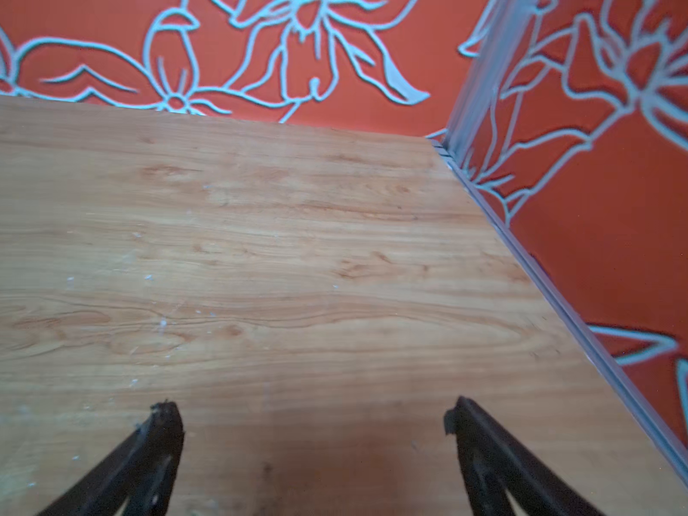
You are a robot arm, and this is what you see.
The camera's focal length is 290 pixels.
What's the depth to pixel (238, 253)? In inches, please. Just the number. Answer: 9.4
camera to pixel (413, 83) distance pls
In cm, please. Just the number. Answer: 46.6
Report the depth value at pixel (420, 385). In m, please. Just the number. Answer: 0.193
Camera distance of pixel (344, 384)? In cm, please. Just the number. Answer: 18.3
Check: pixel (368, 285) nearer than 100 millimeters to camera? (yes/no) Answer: No
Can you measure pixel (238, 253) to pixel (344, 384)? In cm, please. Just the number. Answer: 13.2
